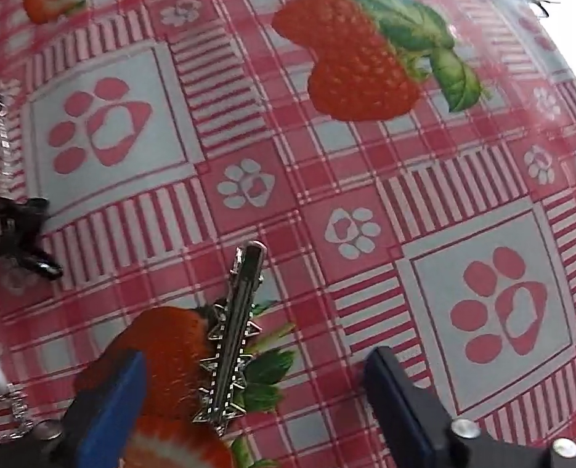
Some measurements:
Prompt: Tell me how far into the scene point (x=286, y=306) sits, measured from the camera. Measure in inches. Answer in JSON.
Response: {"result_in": 4.9}

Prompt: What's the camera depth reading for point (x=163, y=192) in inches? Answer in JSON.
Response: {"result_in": 5.2}

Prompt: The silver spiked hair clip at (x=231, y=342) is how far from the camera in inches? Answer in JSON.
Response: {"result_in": 4.7}

